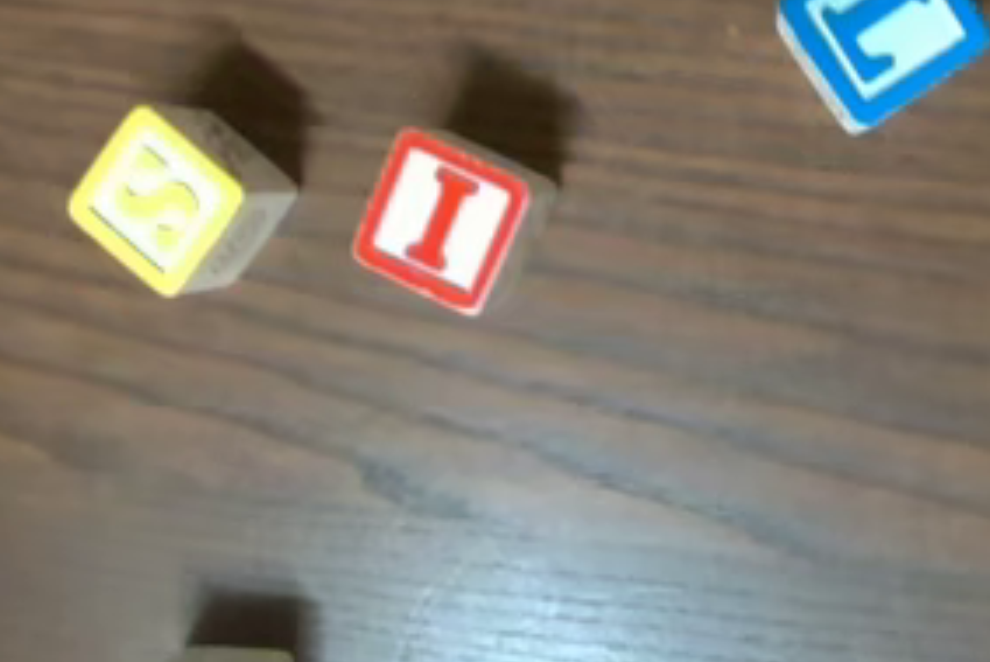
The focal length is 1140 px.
Q1. In the real world, how wide is the red-lettered block at (460, 204) (mm)? Roughly is fine.
A1. 33

Q2. How much distance separates the camera from the blue-lettered cube at (886, 29) (mm)? Roughly is fine.
A2. 215

